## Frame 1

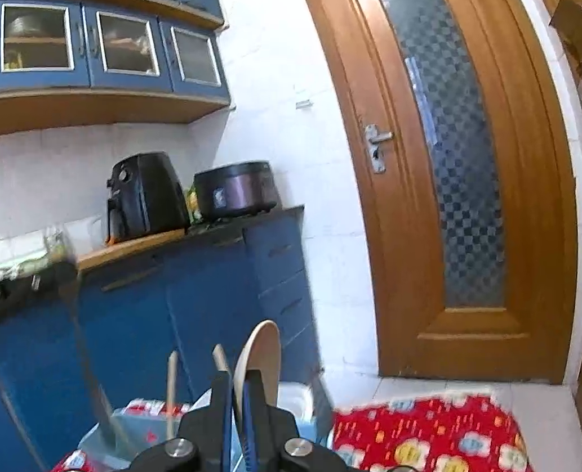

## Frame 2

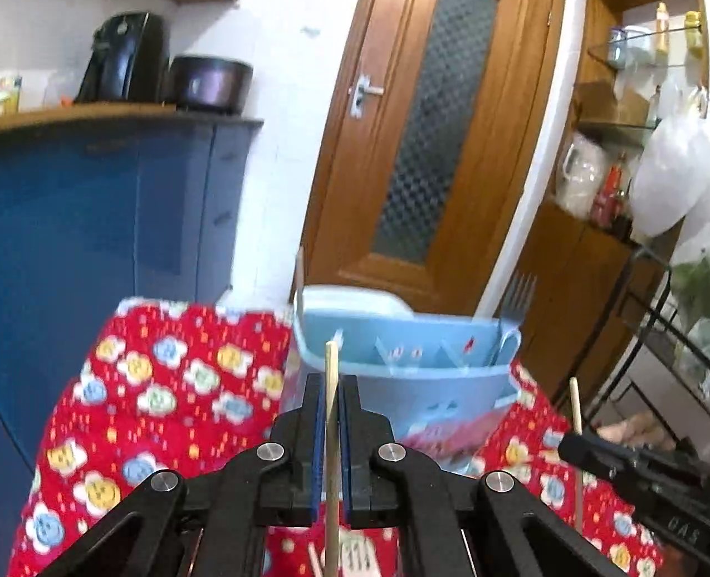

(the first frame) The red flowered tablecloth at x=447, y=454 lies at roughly 286 mm from the camera.
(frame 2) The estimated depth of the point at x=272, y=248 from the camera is 1490 mm.
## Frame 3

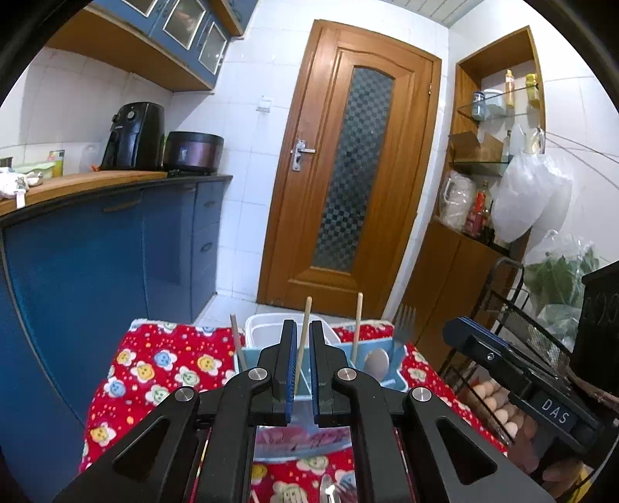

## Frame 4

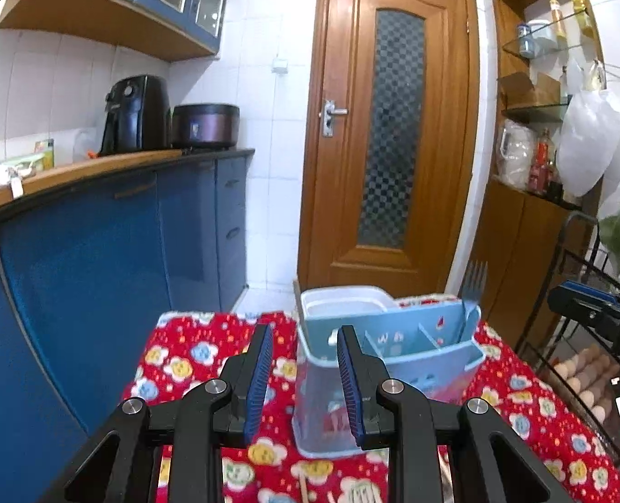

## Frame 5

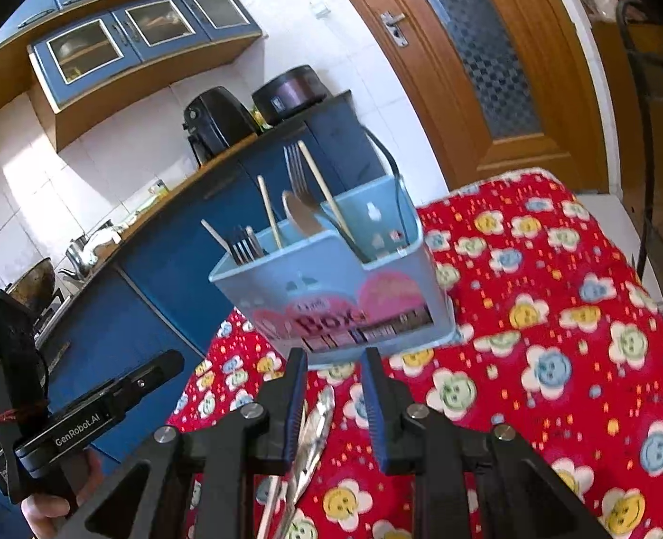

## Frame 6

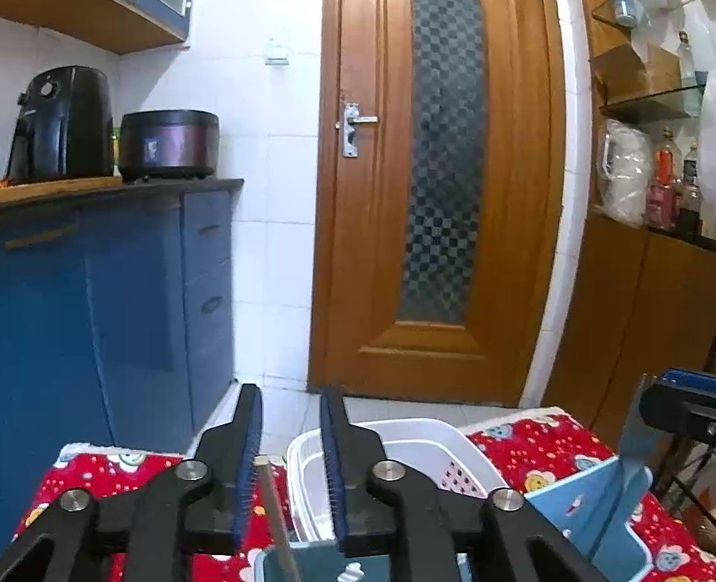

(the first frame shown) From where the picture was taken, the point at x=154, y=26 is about 1137 mm away.
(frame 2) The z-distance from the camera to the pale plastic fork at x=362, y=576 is 173 mm.
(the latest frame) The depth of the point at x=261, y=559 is 100 mm.
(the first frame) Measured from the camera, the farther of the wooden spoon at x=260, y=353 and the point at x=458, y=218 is the point at x=458, y=218.
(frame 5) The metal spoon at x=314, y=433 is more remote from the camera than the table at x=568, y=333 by 60 mm.
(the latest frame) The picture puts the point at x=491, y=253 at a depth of 1290 mm.
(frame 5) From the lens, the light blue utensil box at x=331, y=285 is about 217 mm away.
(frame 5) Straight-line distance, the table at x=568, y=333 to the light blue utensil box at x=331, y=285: 188 mm.
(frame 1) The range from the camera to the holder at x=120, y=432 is 236 mm.
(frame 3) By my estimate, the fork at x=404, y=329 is 254 mm from the camera.
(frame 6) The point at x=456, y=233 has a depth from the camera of 1279 mm.
